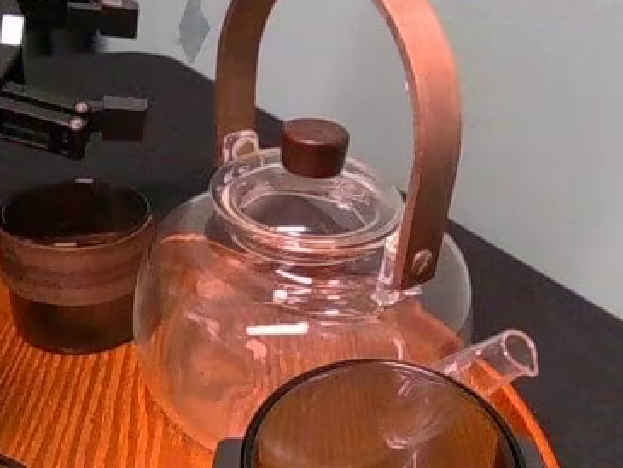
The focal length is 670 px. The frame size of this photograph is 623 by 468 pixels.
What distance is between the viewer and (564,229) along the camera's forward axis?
430mm

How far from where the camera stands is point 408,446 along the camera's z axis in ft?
0.620

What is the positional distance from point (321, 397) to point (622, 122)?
11.32 inches

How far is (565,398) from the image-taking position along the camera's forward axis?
327 millimetres

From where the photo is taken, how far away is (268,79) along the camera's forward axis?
68.3cm

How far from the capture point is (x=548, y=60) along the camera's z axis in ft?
1.357

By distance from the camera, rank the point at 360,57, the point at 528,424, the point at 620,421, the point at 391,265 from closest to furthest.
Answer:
the point at 391,265, the point at 528,424, the point at 620,421, the point at 360,57

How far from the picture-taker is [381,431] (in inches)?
7.49

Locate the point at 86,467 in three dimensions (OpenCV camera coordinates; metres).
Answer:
(-0.089, 0.093, 0.268)

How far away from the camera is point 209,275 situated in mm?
261

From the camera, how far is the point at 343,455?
191 millimetres

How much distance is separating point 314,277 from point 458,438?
89 millimetres

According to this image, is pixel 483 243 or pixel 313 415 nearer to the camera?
pixel 313 415

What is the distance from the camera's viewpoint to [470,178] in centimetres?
48.8

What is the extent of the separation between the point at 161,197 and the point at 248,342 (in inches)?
10.72

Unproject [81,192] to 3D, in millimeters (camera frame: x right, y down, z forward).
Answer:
(-119, -21, 356)

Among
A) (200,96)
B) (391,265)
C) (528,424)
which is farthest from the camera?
(200,96)

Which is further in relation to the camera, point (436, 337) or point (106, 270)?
point (106, 270)

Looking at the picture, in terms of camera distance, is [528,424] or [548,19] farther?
[548,19]

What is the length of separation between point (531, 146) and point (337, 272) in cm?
24.2

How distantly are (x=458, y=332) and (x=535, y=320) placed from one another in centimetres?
15.2

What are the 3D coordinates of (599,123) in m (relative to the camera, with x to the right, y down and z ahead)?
(0.172, -0.066, 0.394)

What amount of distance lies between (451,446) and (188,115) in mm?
540
